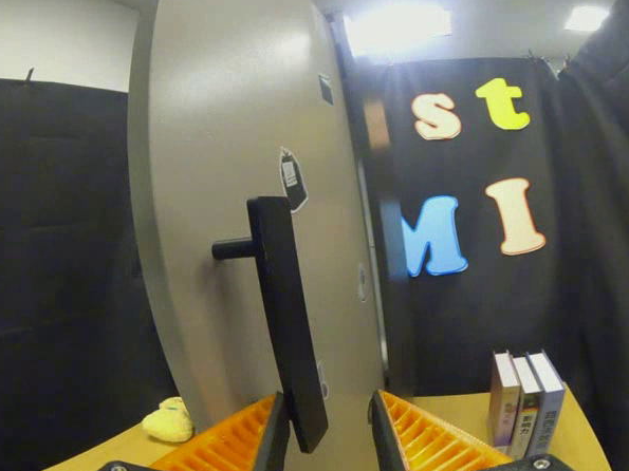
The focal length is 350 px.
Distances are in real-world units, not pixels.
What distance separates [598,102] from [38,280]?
6.289 feet

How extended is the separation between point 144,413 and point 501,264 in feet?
4.736

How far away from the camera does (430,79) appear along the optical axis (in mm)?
1170

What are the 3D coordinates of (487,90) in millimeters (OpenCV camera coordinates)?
(649, -646, 1096)

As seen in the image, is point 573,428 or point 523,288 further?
point 523,288

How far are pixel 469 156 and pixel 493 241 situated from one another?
0.349 meters

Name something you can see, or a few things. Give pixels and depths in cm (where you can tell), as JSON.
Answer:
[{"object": "tall grey cabinet door", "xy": [220, 170]}, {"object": "wooden table", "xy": [585, 460]}, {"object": "small yellow soft toy", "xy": [169, 422], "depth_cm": 66.6}, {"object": "black vertical bar handle", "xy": [283, 297]}]

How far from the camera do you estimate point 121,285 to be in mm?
1151

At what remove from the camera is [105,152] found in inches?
47.17

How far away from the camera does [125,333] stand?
1101 millimetres

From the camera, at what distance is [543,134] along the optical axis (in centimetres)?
101.4

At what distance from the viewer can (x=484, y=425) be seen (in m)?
0.592

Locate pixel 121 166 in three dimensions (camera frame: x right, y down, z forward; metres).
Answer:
(-0.810, -0.336, 1.264)

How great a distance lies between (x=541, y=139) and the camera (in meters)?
1.017

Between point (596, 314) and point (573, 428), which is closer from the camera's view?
point (573, 428)

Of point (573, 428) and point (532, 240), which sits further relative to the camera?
point (532, 240)

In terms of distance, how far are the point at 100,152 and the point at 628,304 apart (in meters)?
1.925

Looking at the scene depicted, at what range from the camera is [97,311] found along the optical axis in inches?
40.93
